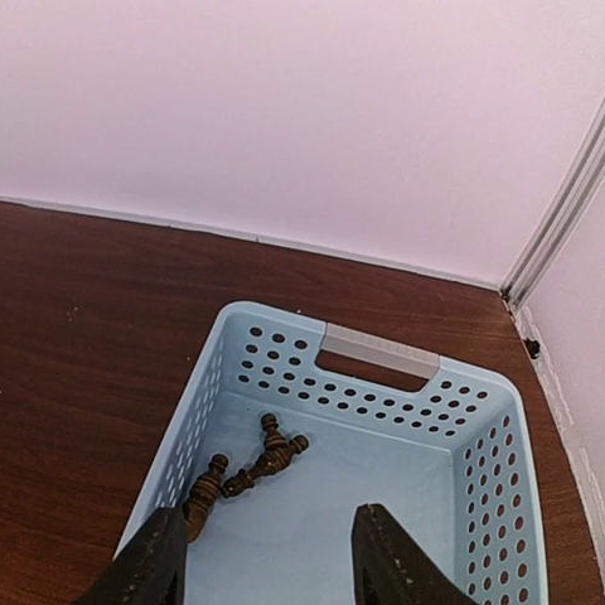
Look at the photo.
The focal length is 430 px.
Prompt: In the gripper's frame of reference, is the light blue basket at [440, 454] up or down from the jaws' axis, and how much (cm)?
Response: 14.3 down

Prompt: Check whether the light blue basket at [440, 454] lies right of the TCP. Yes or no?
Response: yes

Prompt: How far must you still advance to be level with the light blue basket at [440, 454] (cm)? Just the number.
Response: 16.3

